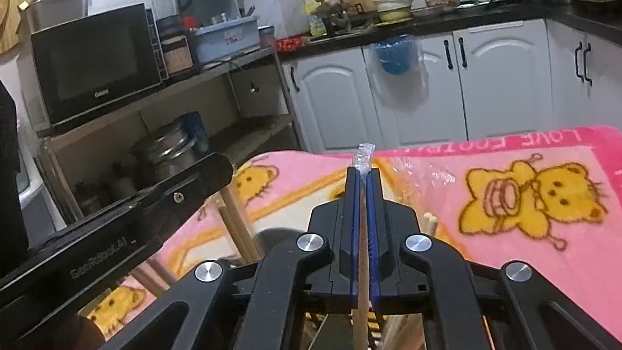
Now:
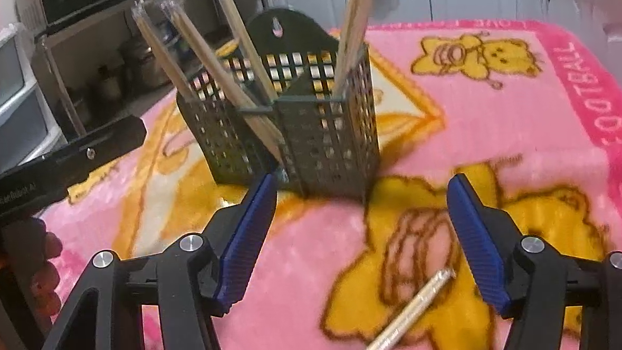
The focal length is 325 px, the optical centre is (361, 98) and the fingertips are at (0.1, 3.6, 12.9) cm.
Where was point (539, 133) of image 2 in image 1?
[615, 318]
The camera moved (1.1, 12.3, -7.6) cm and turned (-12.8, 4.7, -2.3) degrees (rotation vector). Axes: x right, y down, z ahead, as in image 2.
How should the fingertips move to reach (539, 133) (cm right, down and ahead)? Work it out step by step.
In image 1: (615, 318)
Lens distortion: too large to triangulate
Estimated depth ≈ 31.2 cm
Right of the camera ≈ 19.3 cm
Down from the camera ≈ 3.8 cm
From the fingertips = (right, down, depth) - fingertips = (19.3, 3.8, 31.2) - (0.1, 3.6, 12.9) = (19.2, 0.2, 18.3) cm
Between the fingers? no
